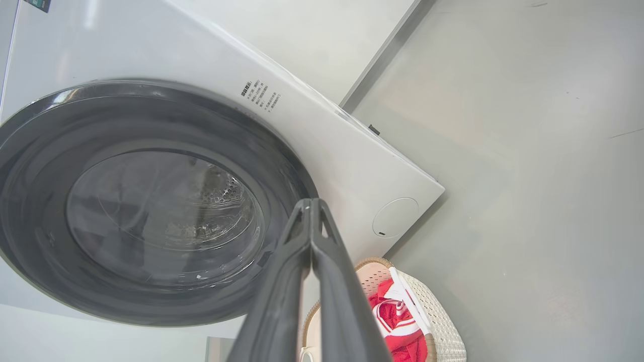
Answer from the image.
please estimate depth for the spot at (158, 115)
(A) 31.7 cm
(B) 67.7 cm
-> A
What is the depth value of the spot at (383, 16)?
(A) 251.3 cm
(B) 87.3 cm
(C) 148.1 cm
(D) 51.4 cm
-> B
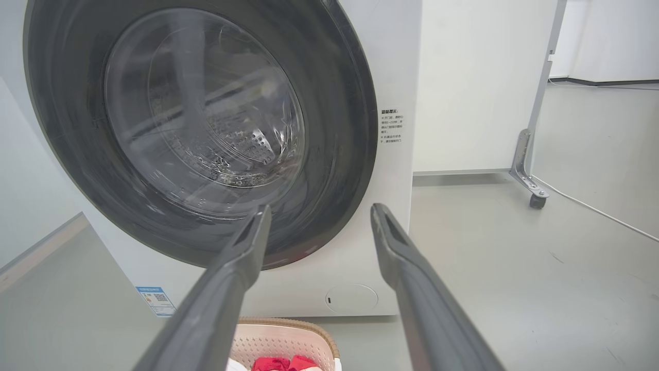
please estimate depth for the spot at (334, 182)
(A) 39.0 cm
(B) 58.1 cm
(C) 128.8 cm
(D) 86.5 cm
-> A
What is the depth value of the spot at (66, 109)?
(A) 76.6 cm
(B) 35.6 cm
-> B
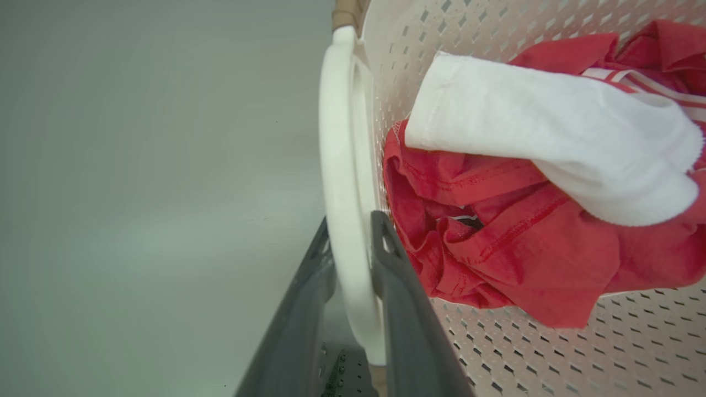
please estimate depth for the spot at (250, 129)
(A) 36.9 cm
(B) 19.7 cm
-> A
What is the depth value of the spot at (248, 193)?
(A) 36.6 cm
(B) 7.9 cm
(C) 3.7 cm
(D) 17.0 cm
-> A
